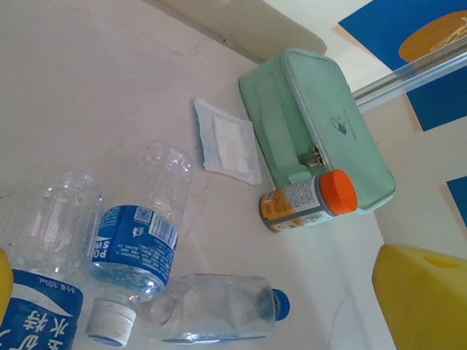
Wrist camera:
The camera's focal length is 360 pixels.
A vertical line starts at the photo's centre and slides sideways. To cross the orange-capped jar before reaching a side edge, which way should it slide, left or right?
Right
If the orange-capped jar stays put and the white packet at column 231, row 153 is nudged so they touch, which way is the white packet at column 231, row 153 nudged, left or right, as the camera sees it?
Right
